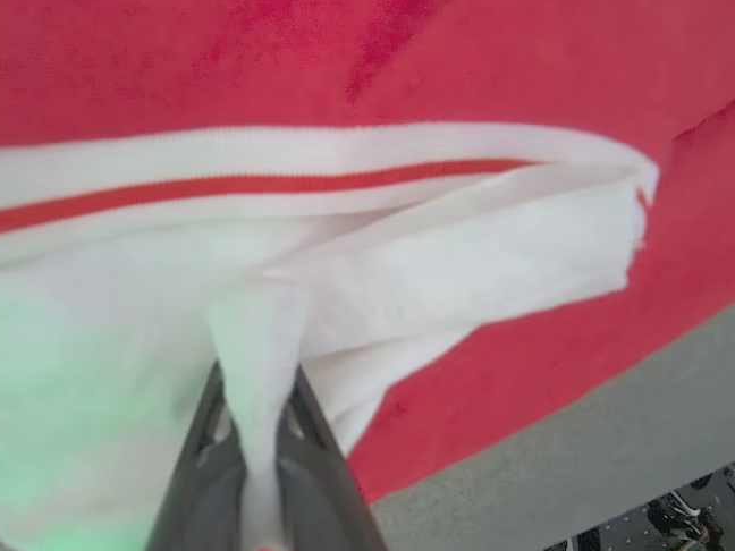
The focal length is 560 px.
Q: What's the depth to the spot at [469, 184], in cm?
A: 14.6 cm
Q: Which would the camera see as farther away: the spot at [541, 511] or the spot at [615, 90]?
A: the spot at [541, 511]
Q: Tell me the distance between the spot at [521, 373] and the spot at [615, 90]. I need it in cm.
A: 8.5 cm
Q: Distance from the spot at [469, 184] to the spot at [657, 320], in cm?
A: 9.3 cm
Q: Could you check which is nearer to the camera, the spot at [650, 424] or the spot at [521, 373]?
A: the spot at [521, 373]
